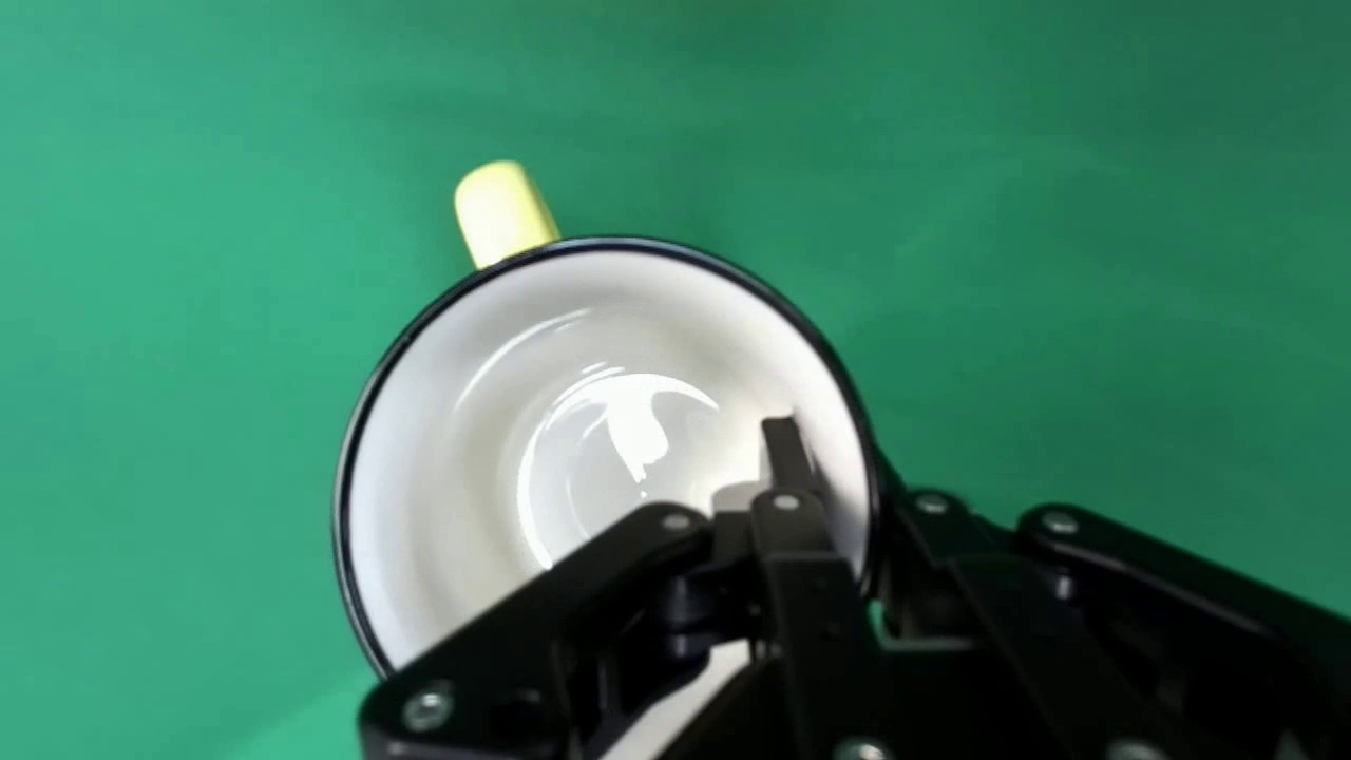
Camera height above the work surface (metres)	0.257
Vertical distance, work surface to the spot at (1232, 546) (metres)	0.000
